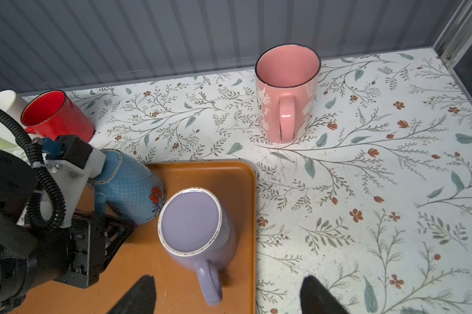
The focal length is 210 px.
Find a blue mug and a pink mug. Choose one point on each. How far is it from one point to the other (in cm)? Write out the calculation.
Blue mug: at (128, 188), depth ≈ 26.8 cm
Pink mug: at (287, 67), depth ≈ 32.4 cm
Offset across the image ≈ 27.9 cm
Depth offset = 32.4 - 26.8 = 5.6 cm
Total distance = sqrt(offset across the image^2 + depth offset^2) = sqrt(27.9^2 + 5.6^2) = 28.5 cm
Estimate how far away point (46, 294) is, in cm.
30.6
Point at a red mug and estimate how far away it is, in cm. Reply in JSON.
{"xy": [52, 117], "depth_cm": 37.8}
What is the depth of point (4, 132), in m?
0.40
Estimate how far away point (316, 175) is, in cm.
32.4
